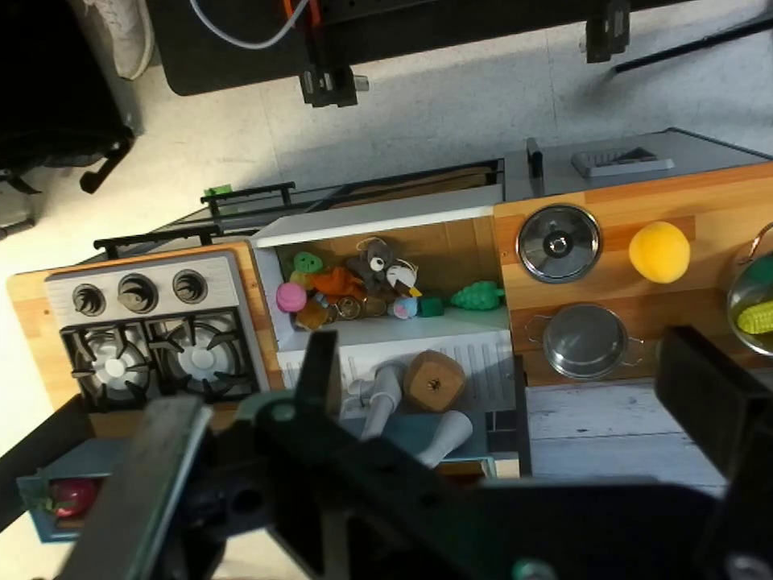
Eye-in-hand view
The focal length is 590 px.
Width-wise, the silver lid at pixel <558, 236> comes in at 4.0 inches.
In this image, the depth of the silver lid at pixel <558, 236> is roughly 28.7 inches.
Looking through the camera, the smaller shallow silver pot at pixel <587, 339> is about 30.6 inches away.
